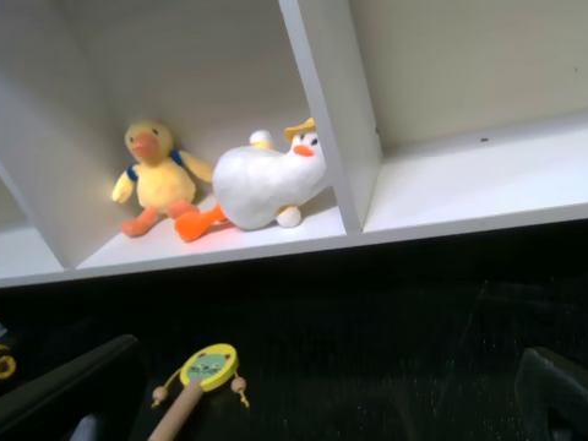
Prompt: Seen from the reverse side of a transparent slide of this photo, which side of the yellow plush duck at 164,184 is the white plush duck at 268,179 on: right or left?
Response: Left

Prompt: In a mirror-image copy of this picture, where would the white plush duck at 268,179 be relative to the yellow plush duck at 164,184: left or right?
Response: Left

